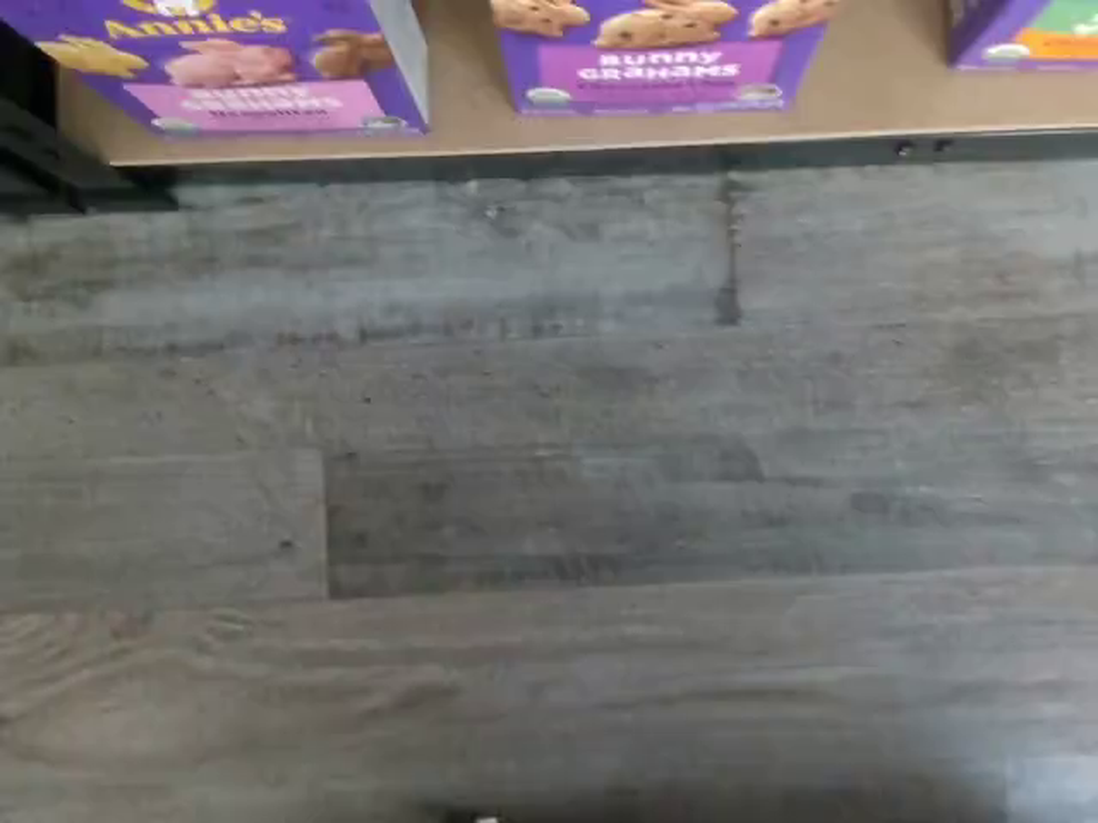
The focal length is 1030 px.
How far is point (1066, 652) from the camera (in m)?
0.564
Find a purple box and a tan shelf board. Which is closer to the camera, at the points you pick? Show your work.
Purple box: pixel (196, 67), depth: about 42.7 cm
Tan shelf board: pixel (879, 81), depth: about 52.4 cm
Depths: 42.7 < 52.4
Answer: purple box
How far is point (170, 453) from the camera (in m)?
0.594
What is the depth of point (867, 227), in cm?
58.8
